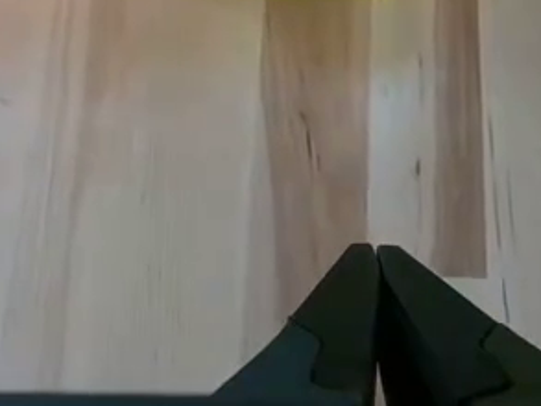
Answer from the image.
Question: Estimate how far from the lens pixel [431, 233] is. Measure in millimetres.
Answer: 217 mm

Question: From the camera, how far is the desk @ [104, 205], in millimetres?
Answer: 233 mm

Question: please estimate depth for pixel [349, 117]
Measure in millimetres.
Answer: 229 mm

Question: Can you measure pixel [71, 194] to the desk @ [104, 205], in millimetres?
Answer: 14 mm

